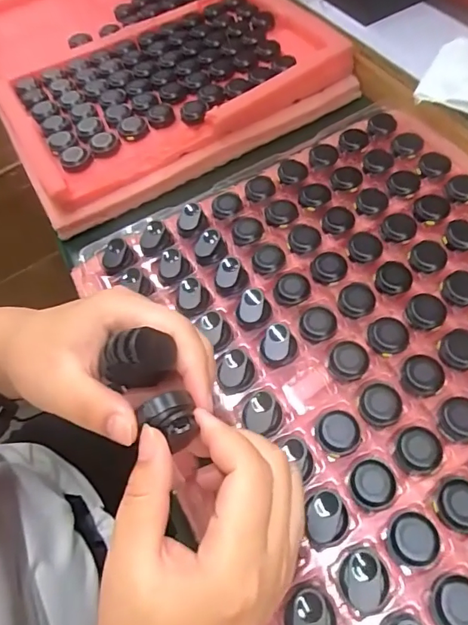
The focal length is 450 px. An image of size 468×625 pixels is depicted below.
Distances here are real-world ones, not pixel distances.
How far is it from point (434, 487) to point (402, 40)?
47.0 cm

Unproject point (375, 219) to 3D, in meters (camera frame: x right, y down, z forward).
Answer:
(0.124, -0.082, 0.385)

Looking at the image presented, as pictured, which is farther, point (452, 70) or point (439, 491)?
point (452, 70)

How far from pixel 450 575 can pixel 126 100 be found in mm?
514

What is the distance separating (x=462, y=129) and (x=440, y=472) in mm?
303

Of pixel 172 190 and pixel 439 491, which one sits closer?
pixel 439 491

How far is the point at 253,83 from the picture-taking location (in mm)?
477

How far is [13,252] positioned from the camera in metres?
0.804

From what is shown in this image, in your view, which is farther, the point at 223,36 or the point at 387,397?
the point at 223,36

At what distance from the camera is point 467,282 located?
13.55 inches

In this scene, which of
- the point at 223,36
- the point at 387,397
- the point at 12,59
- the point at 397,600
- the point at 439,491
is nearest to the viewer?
the point at 397,600

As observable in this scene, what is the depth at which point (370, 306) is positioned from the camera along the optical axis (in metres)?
0.348

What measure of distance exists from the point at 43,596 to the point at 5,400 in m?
0.135

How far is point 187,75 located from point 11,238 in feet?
1.496

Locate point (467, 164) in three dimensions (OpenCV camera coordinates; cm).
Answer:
(21.7, -13.8, 39.9)

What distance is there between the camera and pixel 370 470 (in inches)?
11.35

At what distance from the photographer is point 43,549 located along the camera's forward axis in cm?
34.9

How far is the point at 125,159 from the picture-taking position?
464mm

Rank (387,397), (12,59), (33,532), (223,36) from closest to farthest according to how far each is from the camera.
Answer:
(387,397) < (33,532) < (223,36) < (12,59)

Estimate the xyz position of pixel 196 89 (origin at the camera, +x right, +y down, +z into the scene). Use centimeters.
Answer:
(-4.1, -24.9, 49.5)

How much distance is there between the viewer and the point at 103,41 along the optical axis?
57.5cm

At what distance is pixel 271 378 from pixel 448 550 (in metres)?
0.149

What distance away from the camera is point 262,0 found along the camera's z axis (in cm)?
56.5
